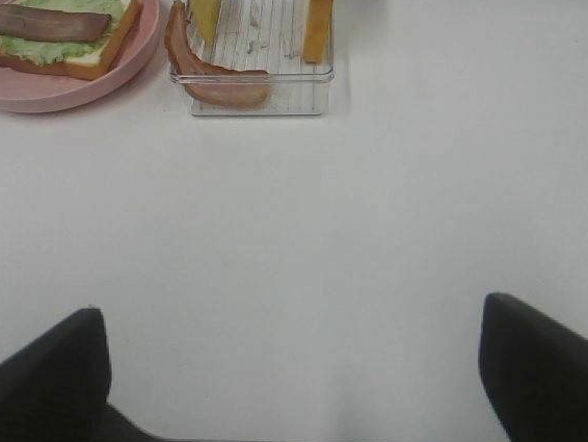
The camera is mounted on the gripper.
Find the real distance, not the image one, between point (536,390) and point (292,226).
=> About 27.9 centimetres
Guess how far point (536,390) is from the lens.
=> About 10.0 centimetres
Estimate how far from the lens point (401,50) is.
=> About 46.9 centimetres
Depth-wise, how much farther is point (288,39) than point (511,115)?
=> About 7.7 centimetres
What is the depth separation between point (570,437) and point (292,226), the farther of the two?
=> About 28.4 centimetres
